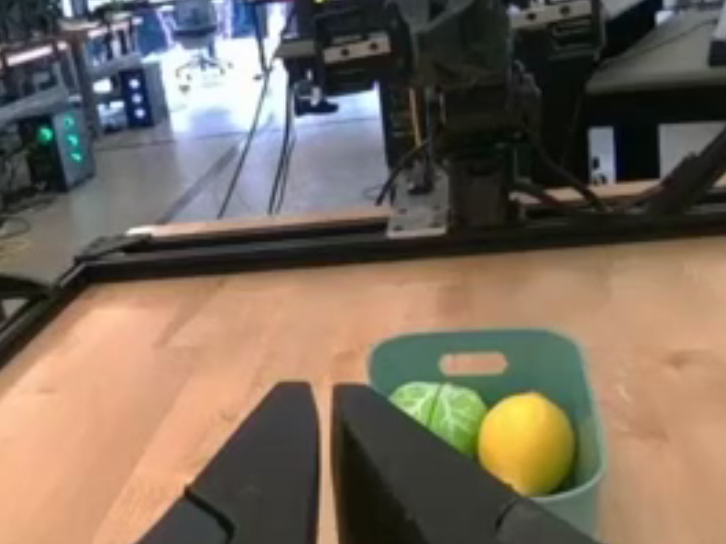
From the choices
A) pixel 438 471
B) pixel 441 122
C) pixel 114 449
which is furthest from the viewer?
pixel 441 122

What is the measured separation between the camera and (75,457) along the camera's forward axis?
1.686 feet

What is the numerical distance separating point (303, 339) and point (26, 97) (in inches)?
184.68

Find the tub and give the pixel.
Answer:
(485, 366)

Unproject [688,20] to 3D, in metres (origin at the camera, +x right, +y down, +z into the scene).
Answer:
(0.510, -0.401, 1.492)

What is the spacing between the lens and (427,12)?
22.60 inches

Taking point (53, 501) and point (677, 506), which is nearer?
point (677, 506)

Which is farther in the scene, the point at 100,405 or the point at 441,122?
the point at 441,122

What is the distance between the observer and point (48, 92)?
486.8 cm

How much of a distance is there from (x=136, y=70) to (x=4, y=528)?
5061 mm

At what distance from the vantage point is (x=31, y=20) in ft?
15.957

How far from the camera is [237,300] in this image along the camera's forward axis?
2.411 feet

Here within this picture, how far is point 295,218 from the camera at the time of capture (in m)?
0.907

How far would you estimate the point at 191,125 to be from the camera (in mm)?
5385

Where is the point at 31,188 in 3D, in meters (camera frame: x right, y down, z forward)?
(-1.897, -0.480, 4.886)

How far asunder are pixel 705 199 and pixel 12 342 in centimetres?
59.1

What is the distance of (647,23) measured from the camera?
59.60 inches

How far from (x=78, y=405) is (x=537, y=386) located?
1.002 feet
